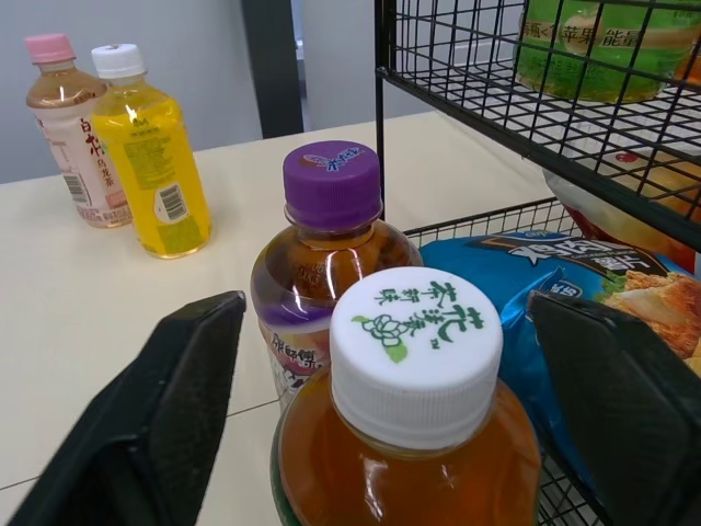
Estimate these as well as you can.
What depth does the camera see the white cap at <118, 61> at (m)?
0.279 meters

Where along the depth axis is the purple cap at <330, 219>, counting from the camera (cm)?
12.3 centimeters

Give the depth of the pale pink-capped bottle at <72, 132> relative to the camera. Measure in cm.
33.9 centimeters

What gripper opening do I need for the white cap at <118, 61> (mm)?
29 millimeters

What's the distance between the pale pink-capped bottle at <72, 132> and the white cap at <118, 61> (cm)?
9.6 centimeters

